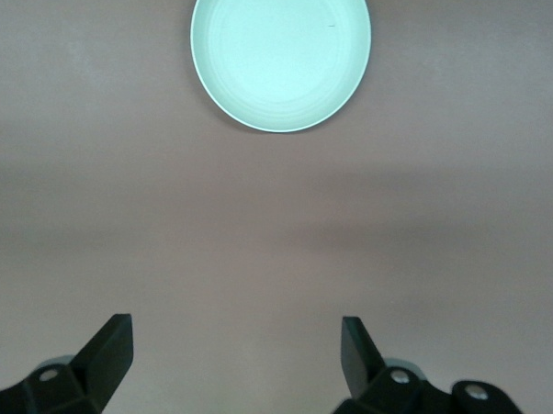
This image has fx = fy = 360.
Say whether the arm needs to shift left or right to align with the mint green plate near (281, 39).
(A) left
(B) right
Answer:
B
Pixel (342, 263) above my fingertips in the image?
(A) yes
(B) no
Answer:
A
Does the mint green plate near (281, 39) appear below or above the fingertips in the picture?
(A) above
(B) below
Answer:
A
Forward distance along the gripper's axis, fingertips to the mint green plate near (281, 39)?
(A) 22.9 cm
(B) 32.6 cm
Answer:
B
